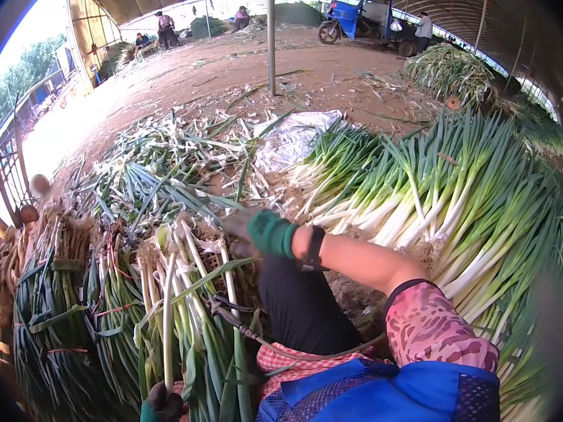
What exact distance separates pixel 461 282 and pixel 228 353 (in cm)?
71.6

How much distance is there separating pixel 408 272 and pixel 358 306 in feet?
1.77

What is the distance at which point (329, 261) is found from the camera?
14.25 inches

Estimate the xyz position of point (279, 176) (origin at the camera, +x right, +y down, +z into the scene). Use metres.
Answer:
(-0.014, -0.190, 1.180)

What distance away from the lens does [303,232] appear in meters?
0.39

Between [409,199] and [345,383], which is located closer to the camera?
[345,383]

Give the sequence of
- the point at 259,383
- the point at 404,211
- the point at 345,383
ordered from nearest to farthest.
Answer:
1. the point at 345,383
2. the point at 259,383
3. the point at 404,211

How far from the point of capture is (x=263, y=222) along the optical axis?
15.99 inches

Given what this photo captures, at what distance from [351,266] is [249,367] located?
1.239ft

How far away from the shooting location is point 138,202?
104.0cm

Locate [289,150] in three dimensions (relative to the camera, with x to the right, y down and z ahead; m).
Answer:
(0.051, -0.378, 1.327)

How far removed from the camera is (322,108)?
5.331 feet

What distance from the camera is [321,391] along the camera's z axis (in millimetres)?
232

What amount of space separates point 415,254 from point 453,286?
18.0 cm

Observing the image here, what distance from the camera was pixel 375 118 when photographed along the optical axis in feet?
5.18

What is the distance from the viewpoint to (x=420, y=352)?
0.475 feet

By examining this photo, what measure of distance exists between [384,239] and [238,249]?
0.48 m

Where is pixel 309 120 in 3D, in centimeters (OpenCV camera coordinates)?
(20.3, -68.1, 152.2)

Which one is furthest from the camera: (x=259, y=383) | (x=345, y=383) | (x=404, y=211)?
(x=404, y=211)

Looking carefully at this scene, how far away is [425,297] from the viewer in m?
0.22
